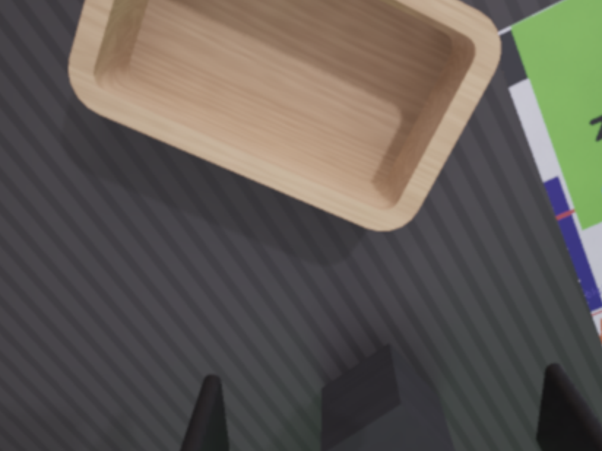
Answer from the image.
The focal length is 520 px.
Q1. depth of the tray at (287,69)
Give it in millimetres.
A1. about 181 mm

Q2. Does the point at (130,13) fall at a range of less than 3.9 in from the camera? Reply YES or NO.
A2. NO

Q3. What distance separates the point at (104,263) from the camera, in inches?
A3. about 8.5 in

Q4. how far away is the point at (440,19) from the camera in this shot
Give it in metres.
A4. about 0.145 m

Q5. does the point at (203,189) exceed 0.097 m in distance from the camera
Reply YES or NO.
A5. YES

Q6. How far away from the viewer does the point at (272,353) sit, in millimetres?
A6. about 230 mm

